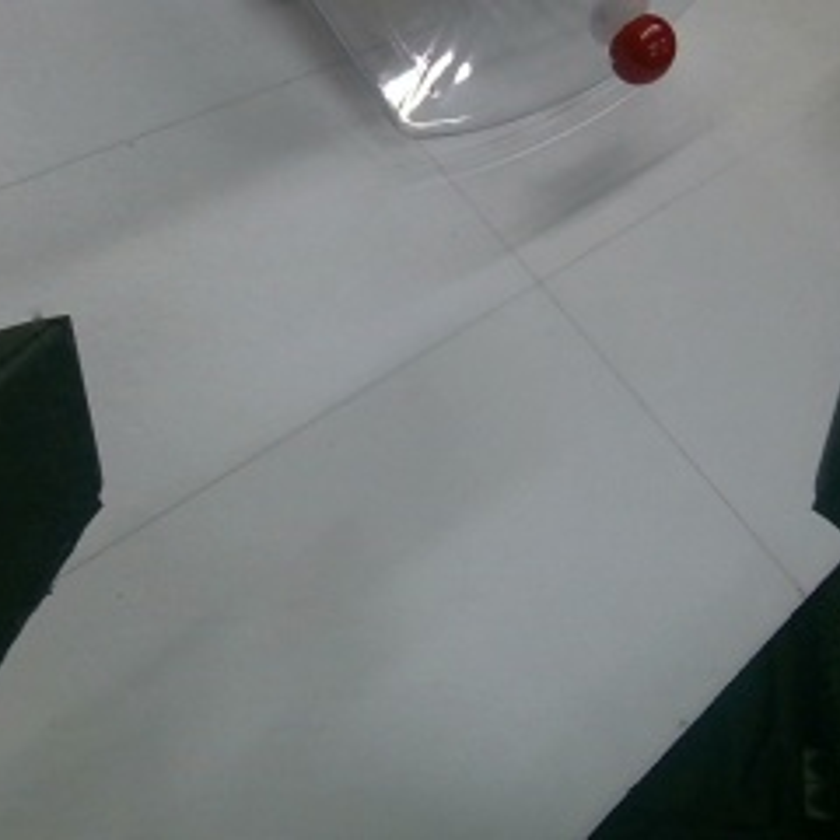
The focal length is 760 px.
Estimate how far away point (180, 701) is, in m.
0.148
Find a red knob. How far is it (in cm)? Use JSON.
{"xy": [645, 43], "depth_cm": 19.7}
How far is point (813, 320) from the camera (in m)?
0.230
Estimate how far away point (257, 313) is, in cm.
18.7
